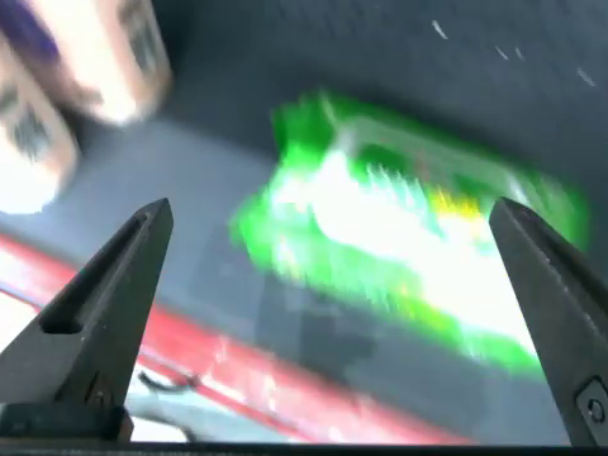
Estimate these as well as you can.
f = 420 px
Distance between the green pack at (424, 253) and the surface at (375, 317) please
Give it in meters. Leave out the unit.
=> 0.083
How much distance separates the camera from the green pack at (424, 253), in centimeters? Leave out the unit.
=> 23.8
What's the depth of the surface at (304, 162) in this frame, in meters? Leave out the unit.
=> 0.257
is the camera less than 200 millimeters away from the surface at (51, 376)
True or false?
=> true
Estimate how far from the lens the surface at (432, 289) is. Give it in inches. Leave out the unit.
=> 9.3
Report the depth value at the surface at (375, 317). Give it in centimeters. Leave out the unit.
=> 30.2
